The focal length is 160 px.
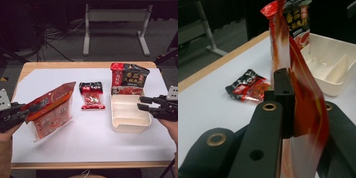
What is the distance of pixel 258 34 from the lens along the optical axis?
169.2cm

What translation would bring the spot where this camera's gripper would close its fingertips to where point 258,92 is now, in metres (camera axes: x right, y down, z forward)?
(-0.033, 0.013, 0.318)

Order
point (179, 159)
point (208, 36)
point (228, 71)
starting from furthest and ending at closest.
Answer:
point (208, 36), point (228, 71), point (179, 159)

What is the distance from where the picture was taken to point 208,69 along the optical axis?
59.9 centimetres

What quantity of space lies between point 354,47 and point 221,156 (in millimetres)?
473

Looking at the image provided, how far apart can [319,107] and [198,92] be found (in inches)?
18.81

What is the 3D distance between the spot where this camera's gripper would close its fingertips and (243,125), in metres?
0.294

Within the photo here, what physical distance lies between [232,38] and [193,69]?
751mm

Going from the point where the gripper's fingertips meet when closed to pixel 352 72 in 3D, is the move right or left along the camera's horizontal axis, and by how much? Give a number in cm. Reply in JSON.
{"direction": "right", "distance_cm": 21.4}

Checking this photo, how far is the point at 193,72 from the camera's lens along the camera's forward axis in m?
1.758

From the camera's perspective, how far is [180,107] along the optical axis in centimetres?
44.3

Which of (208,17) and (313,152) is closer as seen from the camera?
(313,152)

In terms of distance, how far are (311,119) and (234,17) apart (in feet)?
9.357

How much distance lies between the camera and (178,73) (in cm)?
176.9

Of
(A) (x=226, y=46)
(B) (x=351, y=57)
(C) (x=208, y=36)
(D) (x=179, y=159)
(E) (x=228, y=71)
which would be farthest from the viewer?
(A) (x=226, y=46)

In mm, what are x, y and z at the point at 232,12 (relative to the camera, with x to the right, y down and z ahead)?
(-538, -1206, 2557)

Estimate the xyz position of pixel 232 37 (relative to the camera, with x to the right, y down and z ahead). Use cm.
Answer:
(-47.8, -72.1, 228.3)

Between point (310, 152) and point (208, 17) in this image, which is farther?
point (208, 17)

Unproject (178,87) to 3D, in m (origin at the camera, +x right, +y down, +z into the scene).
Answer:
(-0.280, -0.004, 0.527)

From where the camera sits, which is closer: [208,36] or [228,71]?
[228,71]

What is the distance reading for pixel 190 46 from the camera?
2.219m

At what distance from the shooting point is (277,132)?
0.061m

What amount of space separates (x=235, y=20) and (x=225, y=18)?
203 mm

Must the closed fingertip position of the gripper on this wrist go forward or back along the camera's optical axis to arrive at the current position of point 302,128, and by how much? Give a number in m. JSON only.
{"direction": "back", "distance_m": 0.030}

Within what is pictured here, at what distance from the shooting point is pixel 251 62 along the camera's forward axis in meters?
0.574

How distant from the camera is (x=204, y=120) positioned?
1.321ft

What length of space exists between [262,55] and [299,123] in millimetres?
548
